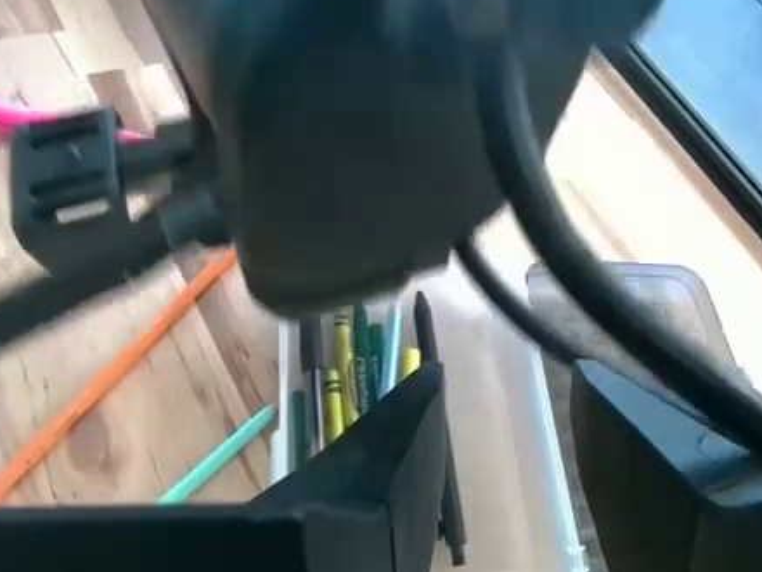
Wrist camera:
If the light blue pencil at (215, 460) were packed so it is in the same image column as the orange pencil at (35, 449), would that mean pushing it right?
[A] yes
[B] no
[B]
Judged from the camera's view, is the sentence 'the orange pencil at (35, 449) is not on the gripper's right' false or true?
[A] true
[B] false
[A]
